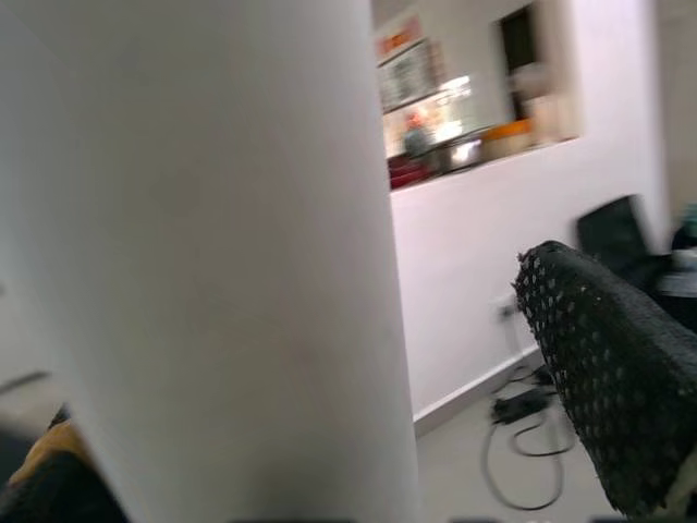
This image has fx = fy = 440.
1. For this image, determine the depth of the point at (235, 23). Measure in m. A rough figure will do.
about 0.06 m
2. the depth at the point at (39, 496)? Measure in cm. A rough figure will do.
about 6 cm
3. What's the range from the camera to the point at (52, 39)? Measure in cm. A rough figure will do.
about 6 cm
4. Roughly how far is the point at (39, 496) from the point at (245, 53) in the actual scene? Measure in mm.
about 66 mm
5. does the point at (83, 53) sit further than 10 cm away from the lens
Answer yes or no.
no
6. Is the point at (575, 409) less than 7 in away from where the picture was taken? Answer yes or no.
yes
